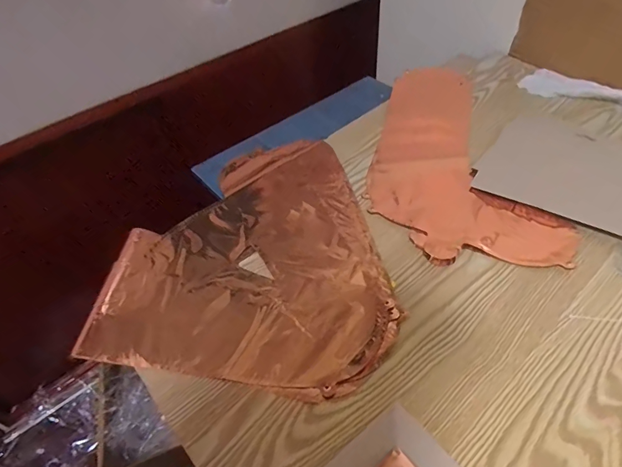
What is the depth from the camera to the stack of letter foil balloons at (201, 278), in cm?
51.3
